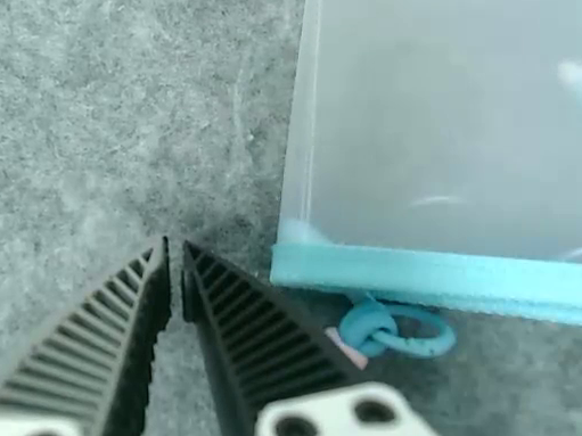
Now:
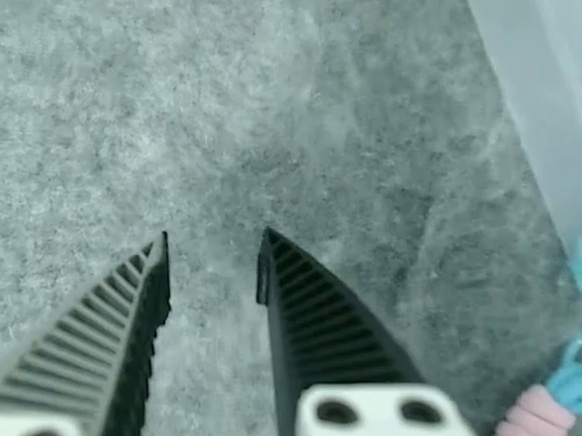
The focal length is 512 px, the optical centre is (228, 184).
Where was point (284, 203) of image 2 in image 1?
[106, 110]
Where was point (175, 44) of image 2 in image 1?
out of view
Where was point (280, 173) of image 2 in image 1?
[99, 84]
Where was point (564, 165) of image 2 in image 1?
[360, 26]
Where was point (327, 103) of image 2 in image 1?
[134, 13]
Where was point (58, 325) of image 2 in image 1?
on the gripper
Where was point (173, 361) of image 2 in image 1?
[10, 290]
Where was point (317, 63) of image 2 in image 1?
out of view
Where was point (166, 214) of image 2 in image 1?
out of view
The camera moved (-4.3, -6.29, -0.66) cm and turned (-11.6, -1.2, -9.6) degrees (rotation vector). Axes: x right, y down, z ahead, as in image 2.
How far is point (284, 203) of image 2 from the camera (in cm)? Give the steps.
Match in image 1: (106, 110)
Lens distortion: small
With the camera's turn undone = (106, 110) rotated by (11.6, 1.2, 9.6) degrees = (134, -19)
Parallax in y = -19 - 203 = -222 px
Pixels from centre = -19 - 184 = -203 px
Depth = (focal length * move down - pixels from centre * move ahead) / parallax = (512 * (-6.29) - (-203) * (-0.66)) / (-222) = (-3220.48 - 133.98) / (-222) = -3354.46 / (-222) = 15.1 cm
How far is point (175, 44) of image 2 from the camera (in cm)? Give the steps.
Match in image 1: out of view, so can't triangulate
Depth: about 15.4 cm
